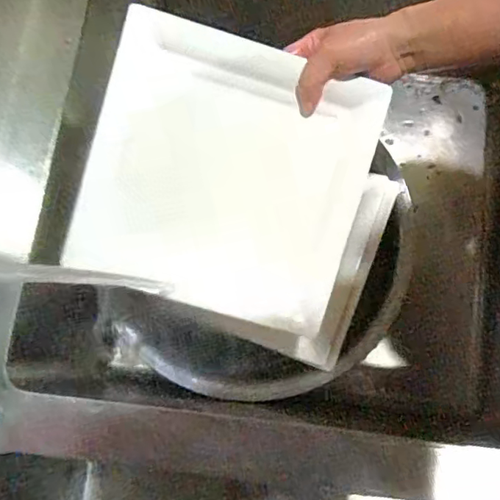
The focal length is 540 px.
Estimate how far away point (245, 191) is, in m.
0.486
